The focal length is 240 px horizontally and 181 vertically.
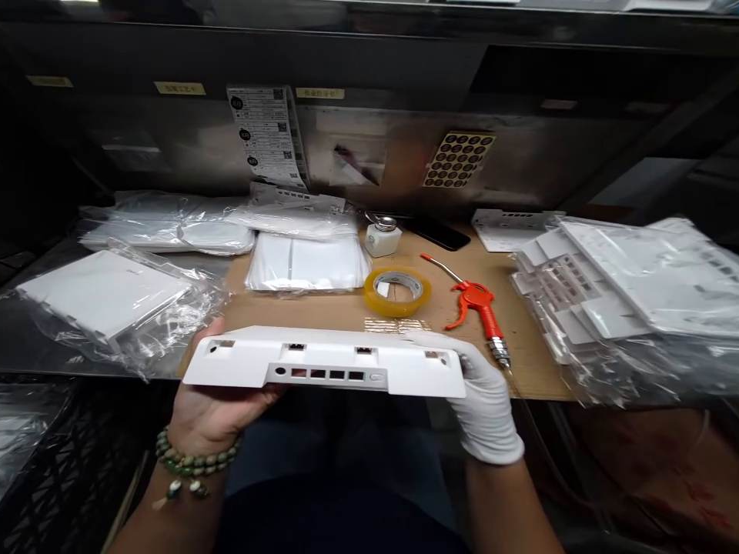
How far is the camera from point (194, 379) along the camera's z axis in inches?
6.97

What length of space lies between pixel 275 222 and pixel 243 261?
0.420 ft

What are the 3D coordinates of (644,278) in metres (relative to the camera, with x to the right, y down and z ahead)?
(0.329, 0.003, 0.326)

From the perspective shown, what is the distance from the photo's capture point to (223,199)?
1.725 feet

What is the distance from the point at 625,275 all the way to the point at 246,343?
1.454 ft

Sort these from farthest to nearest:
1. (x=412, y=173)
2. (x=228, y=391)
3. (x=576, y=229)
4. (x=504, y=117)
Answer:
(x=412, y=173) → (x=504, y=117) → (x=576, y=229) → (x=228, y=391)

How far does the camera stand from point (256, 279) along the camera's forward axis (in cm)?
41.3

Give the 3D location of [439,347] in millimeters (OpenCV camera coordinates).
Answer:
(65, 89, 236)

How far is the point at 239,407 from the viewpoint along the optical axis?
190mm

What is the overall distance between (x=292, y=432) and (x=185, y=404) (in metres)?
0.387

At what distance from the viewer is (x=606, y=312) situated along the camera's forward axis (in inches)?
12.66

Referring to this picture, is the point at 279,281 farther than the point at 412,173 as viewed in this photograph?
No

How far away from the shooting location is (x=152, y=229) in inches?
17.04

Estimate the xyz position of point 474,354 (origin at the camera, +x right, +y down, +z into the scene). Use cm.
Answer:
(9.7, 9.5, 23.5)

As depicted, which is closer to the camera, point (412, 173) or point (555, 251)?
point (555, 251)

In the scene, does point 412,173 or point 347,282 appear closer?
point 347,282

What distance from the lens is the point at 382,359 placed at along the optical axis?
0.215 metres

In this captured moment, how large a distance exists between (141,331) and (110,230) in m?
0.299

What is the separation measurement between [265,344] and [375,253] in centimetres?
35.6

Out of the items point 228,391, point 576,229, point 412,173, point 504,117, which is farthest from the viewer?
point 412,173

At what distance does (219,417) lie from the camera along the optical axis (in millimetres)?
182

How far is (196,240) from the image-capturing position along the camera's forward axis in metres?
0.434

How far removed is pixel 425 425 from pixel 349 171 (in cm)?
66.8
